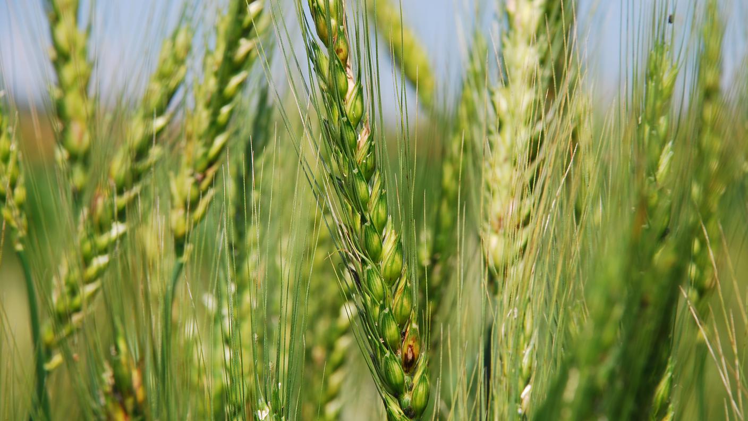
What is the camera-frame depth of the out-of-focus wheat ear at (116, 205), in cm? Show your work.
Opposite edges: (187, 26), (48, 352)
Real size across the line of sight ~ 9.1 cm
Size in the image = sqrt((187 - 48)**2 + (352 - 26)**2) = 354 px
Focal length ~ 1830 px
Distance from the camera = focal length * real size / size in the image = 1830 * 9.1 / 354 = 47.0 cm
